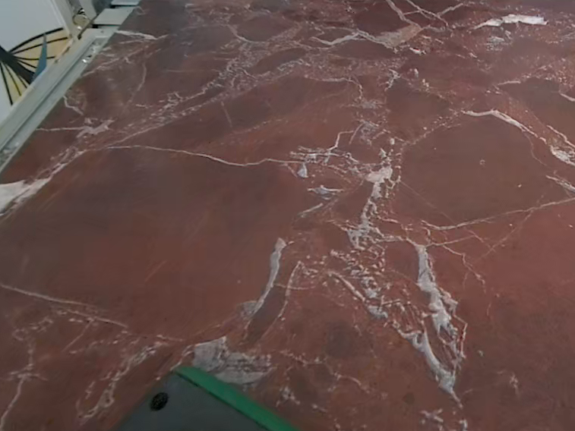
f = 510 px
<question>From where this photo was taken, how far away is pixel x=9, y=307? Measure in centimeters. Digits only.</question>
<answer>26</answer>
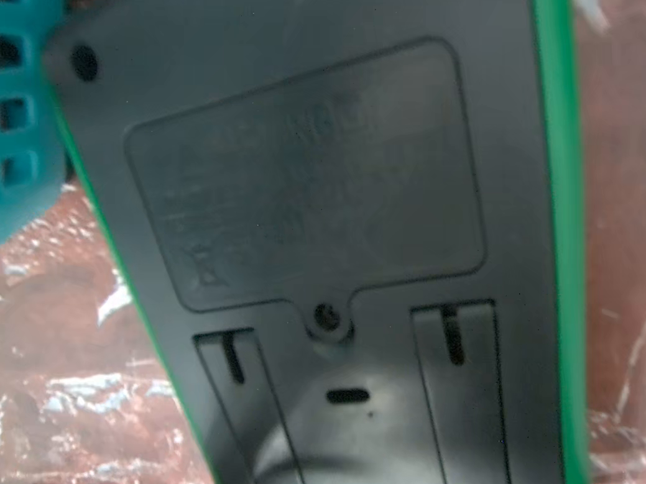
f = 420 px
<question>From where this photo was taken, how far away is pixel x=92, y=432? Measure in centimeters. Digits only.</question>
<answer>16</answer>
